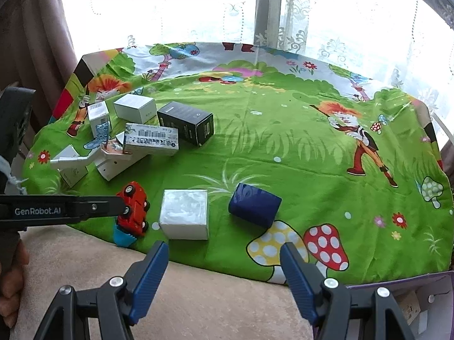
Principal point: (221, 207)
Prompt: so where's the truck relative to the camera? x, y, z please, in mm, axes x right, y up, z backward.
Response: (-91, -15, -180)

